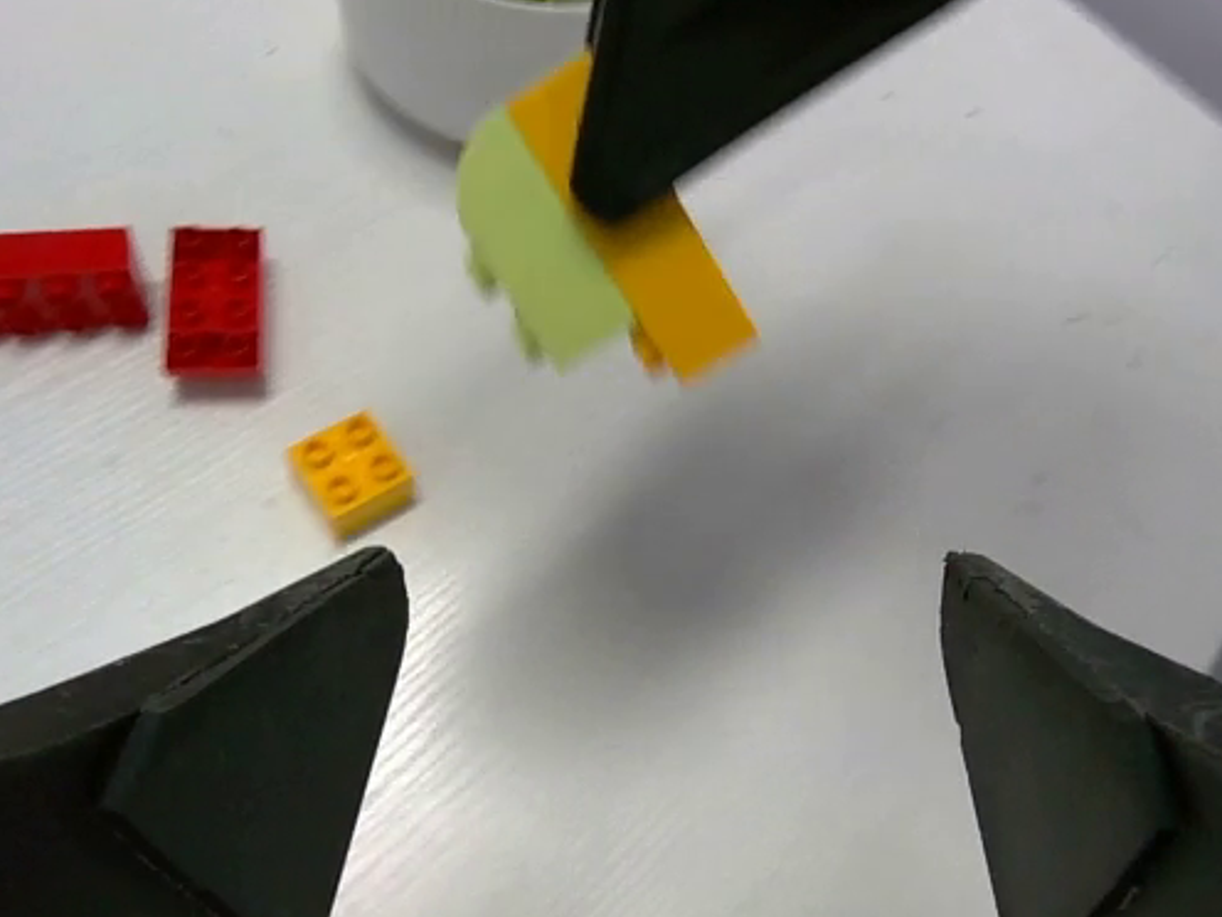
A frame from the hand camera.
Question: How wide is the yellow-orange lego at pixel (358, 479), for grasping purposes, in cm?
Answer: 3.1 cm wide.

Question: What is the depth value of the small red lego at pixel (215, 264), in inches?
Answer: 13.9 in from the camera.

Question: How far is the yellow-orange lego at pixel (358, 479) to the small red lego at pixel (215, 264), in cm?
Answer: Around 10.3 cm, point to point.

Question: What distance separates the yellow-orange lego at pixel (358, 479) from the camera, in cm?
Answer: Approximately 33.1 cm.

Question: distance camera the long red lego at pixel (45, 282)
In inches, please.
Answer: Maybe 12.7 in.

